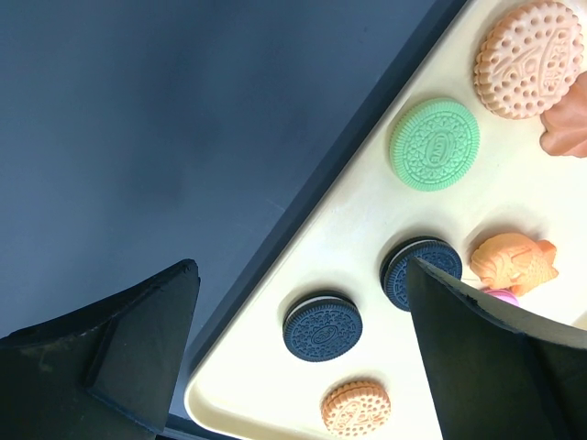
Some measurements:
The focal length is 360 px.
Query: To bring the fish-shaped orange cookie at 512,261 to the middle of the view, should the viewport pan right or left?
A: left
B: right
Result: B
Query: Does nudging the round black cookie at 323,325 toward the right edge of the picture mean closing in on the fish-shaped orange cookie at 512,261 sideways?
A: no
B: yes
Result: B
